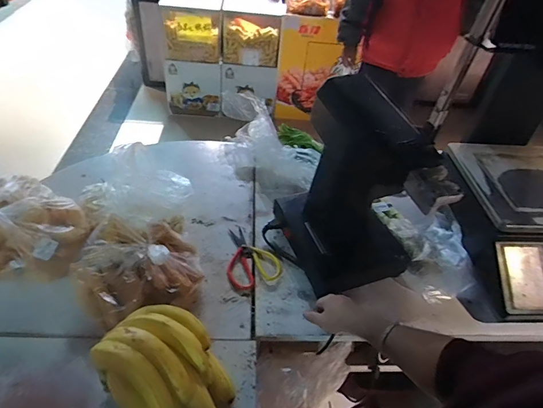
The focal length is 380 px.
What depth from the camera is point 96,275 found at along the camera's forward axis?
0.724m

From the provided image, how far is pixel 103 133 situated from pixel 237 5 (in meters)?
1.256

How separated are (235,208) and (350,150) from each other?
0.407 metres

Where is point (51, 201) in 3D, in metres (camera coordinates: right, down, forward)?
(-0.448, -0.004, 0.771)

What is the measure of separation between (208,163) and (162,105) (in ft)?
6.249

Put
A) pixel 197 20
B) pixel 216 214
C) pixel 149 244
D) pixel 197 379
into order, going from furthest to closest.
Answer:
pixel 197 20
pixel 216 214
pixel 149 244
pixel 197 379

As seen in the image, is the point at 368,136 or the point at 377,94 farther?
the point at 377,94

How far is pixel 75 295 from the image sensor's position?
721mm

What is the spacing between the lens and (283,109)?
2886 millimetres

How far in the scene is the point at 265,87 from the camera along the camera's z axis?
2.776 meters

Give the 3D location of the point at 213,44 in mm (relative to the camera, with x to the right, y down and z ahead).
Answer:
(-374, -1027, 2430)

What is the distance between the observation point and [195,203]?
0.970 meters

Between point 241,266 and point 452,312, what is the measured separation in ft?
1.475

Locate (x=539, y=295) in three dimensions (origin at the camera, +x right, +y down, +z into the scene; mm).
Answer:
(523, 178, 736)

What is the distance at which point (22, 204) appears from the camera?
2.408 feet

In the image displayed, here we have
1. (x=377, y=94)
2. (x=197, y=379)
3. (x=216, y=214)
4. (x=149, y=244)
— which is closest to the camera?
(x=197, y=379)

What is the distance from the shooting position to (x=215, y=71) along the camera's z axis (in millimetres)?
2620

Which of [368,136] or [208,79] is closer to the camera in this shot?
[368,136]

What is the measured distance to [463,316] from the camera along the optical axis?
773mm

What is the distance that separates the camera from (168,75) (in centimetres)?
258.7

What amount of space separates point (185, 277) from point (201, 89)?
223.1cm

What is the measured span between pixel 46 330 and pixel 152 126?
2.227m

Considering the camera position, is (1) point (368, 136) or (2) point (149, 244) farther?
(2) point (149, 244)
